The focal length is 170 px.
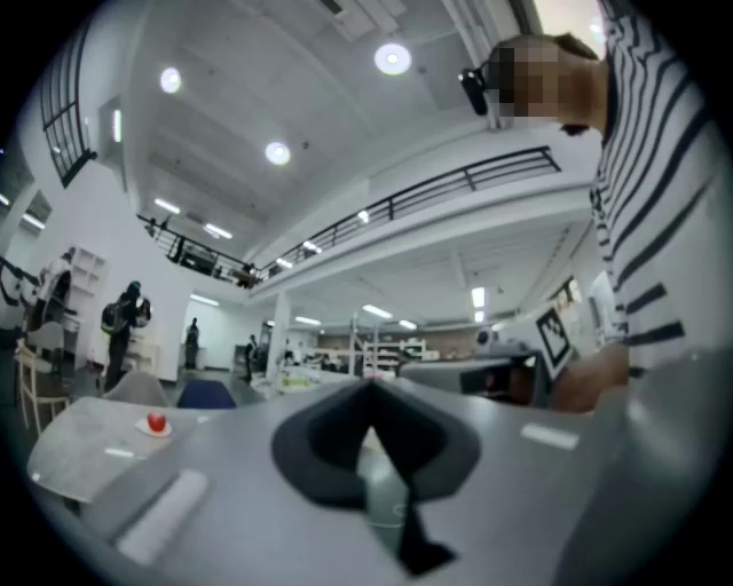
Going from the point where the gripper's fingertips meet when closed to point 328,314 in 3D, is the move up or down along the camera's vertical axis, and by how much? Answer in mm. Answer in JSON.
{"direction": "down", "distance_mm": 746}

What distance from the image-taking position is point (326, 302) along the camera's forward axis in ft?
16.61

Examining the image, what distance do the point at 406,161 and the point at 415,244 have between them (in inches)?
98.51

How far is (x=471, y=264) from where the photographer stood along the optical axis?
8.897 ft

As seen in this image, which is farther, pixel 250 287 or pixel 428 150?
pixel 250 287

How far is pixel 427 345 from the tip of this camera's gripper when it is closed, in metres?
7.29

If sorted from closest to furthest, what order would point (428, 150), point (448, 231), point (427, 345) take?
point (448, 231)
point (428, 150)
point (427, 345)

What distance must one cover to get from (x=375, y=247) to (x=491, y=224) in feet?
5.00

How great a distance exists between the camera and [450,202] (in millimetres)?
1881

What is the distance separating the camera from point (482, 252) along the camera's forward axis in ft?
7.77

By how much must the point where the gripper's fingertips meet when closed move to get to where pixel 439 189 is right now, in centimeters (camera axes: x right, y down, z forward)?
(112.9, -171.3, 230.4)

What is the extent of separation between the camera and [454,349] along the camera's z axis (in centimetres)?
607.7

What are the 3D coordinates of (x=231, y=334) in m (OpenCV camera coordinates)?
(-4.811, 1.502, 5.050)

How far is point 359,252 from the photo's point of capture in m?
2.59

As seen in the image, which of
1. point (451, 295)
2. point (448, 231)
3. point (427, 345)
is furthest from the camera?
point (427, 345)

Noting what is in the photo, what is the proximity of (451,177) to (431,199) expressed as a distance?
574 mm

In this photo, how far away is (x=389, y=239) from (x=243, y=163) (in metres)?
5.62

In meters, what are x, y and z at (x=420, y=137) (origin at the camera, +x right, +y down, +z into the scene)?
(1.106, -3.268, 2.822)

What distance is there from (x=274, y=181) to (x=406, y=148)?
171.36 inches

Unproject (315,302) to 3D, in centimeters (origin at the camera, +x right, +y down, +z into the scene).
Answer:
(-161.2, 31.8, 510.4)

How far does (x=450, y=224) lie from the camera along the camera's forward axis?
6.160ft

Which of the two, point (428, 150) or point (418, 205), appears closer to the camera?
point (418, 205)

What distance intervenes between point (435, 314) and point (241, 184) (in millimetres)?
8215

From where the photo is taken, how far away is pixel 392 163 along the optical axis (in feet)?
10.81

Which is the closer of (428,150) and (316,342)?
(428,150)

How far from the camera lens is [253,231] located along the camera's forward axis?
6.80 metres

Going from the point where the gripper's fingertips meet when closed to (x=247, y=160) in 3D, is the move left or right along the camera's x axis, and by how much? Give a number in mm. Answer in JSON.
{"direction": "left", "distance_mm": 3735}
